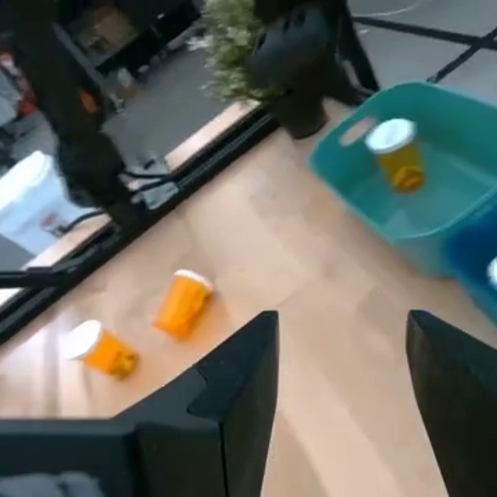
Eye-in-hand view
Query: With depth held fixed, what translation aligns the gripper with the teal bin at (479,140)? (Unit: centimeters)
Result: 15.9 cm to the right / 0.7 cm up.
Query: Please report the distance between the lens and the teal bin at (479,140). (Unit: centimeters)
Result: Approx. 41.6 cm.
